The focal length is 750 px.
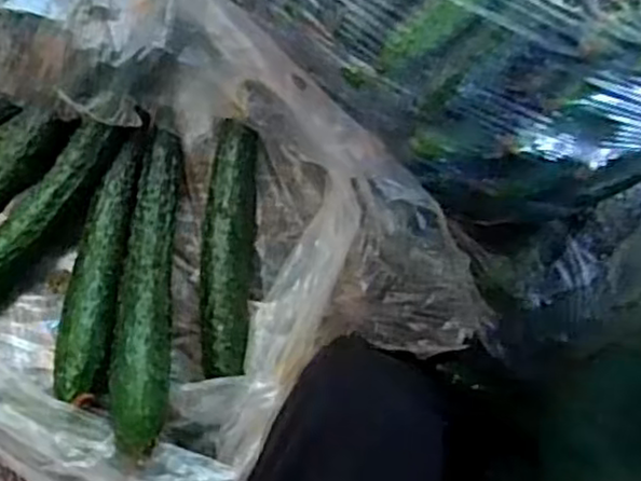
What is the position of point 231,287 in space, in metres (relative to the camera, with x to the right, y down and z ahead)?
(-0.069, 0.036, 0.569)

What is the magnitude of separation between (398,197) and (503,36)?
0.134 m

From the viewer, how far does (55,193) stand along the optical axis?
21.93 inches

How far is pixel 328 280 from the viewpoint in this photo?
1.914 ft

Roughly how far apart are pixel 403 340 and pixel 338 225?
106mm

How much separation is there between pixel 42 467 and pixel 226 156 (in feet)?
0.940

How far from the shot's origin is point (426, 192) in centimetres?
61.4

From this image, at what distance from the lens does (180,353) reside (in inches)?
21.78

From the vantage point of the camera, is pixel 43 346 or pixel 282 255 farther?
pixel 282 255

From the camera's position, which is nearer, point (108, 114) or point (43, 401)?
point (43, 401)

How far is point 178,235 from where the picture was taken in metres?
0.608

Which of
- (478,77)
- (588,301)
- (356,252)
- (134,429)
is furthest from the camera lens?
(588,301)

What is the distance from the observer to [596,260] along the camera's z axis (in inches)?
27.85

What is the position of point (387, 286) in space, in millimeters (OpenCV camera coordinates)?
(54, 39, 631)

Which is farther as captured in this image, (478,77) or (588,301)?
(588,301)

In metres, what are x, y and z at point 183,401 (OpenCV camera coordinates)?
(-0.095, 0.112, 0.505)

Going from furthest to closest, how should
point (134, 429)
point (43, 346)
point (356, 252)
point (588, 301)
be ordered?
point (588, 301) → point (356, 252) → point (43, 346) → point (134, 429)

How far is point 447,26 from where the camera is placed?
55.9 centimetres

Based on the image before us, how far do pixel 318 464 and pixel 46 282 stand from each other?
249mm

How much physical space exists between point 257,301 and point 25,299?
0.176m

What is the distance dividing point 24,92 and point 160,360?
0.798ft

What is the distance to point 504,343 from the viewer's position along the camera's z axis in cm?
72.9

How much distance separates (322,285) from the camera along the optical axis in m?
0.576
